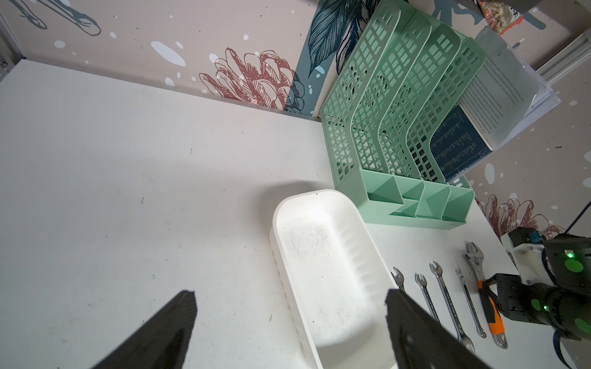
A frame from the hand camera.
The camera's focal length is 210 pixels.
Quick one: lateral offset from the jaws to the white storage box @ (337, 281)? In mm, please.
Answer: Right: 79 mm.
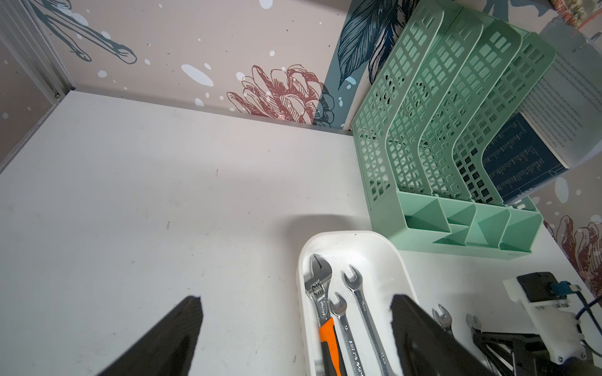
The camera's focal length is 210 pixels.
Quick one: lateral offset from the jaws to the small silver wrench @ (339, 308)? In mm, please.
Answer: Right: 64 mm.
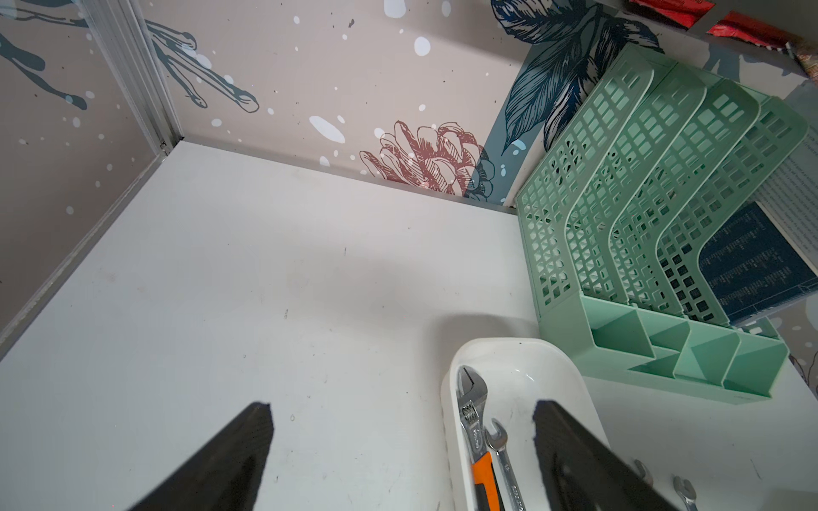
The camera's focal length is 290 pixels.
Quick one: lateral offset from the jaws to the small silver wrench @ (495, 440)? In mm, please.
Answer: Right: 106 mm.
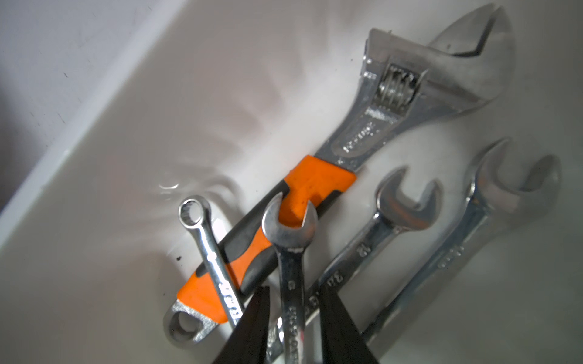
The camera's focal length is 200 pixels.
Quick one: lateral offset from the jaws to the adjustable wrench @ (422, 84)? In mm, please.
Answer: Right: 52 mm.
